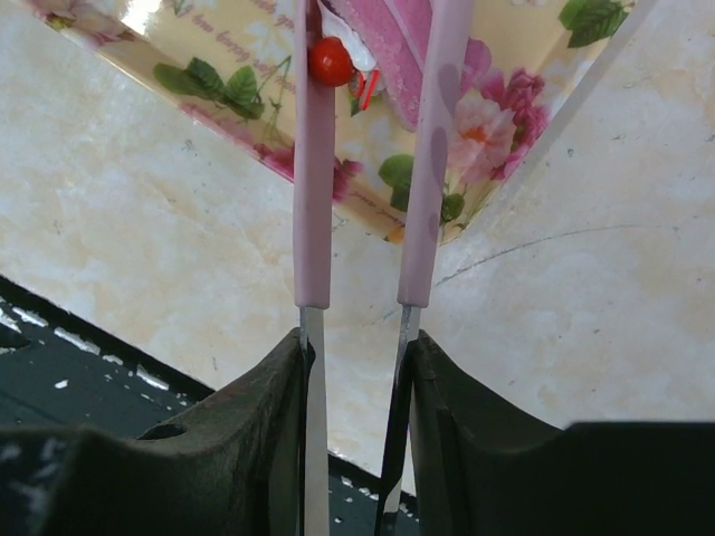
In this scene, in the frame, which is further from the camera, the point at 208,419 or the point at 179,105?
the point at 179,105

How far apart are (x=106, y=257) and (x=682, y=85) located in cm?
22.3

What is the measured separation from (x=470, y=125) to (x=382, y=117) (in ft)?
0.102

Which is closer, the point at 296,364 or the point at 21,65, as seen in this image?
the point at 296,364

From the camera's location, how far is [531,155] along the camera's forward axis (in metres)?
0.173

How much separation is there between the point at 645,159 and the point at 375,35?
11.0cm

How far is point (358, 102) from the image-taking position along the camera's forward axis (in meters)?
0.168

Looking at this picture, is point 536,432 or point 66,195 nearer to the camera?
point 536,432

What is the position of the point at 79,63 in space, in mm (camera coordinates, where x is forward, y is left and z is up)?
(174, 99, 73)

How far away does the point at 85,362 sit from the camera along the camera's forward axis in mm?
205

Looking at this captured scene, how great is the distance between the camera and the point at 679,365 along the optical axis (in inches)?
7.56

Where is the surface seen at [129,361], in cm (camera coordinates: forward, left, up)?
(20.5, 9.6, -3.9)

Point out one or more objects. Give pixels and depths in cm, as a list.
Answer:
- flower-patterned tray [237, 101]: 17.1 cm
- pink cake slice [392, 32]: 13.2 cm

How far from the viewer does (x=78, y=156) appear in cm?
18.3

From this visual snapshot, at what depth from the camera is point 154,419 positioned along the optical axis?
0.691 ft

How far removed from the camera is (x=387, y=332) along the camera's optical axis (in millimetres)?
195

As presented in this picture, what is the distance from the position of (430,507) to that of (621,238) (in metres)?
0.132

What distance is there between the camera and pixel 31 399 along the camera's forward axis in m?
0.211
